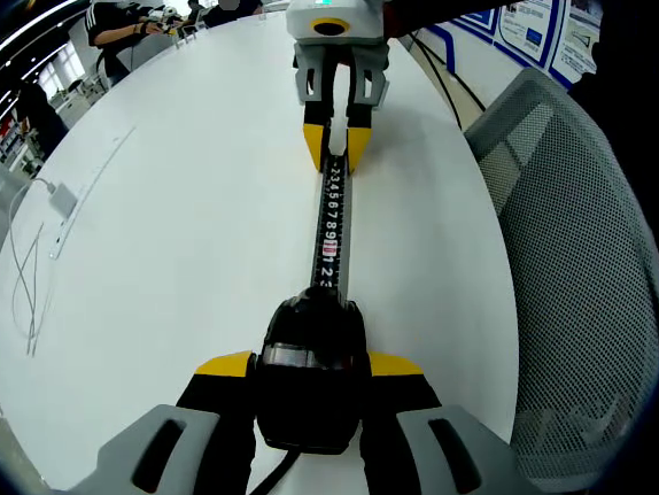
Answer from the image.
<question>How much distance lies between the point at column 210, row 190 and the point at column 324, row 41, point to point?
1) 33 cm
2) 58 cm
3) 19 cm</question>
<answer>3)</answer>
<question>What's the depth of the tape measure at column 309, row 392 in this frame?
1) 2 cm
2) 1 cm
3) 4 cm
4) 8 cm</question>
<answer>4)</answer>
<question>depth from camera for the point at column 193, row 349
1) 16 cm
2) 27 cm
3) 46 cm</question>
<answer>1)</answer>
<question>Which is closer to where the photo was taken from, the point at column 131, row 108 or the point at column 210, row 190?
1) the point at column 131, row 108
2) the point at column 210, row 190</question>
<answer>2)</answer>
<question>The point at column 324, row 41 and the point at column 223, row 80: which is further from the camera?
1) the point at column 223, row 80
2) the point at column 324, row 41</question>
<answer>1)</answer>
